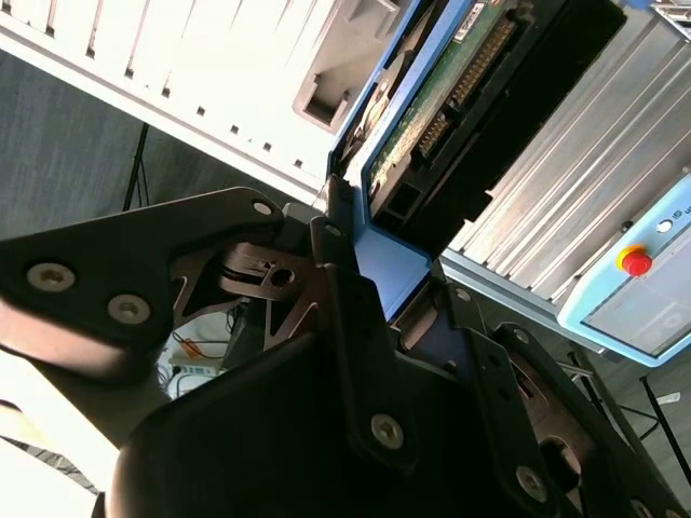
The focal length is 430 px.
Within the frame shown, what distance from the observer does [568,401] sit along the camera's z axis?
4.12 inches

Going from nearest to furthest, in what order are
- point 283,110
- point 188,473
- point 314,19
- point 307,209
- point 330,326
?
1. point 188,473
2. point 330,326
3. point 307,209
4. point 314,19
5. point 283,110

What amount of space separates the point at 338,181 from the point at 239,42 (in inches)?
13.67

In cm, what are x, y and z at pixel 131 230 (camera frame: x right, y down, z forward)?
(-4.1, -0.5, 8.2)

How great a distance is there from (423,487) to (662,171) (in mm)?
579

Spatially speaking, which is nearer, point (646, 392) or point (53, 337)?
point (53, 337)

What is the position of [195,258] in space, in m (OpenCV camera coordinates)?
(-0.031, 0.000, 0.091)

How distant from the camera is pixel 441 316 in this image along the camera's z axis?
118mm

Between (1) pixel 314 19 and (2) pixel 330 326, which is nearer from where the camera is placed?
(2) pixel 330 326

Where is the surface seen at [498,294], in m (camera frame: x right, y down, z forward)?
(0.214, 0.052, 0.594)

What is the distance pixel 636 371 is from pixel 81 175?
7.507ft

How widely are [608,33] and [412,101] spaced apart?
5.9 centimetres

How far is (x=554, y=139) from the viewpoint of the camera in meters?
0.48

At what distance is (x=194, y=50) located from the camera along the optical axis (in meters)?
0.43

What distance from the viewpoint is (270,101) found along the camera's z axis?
0.46 m

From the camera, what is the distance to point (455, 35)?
13.2 centimetres

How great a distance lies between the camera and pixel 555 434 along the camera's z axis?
0.342 feet

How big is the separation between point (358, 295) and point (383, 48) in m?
0.40

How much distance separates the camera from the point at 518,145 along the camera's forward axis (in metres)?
0.11

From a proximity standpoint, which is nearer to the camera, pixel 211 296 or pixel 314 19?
pixel 211 296

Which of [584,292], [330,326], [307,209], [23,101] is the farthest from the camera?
[23,101]

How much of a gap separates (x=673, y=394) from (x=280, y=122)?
2234 millimetres

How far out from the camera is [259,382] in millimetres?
70
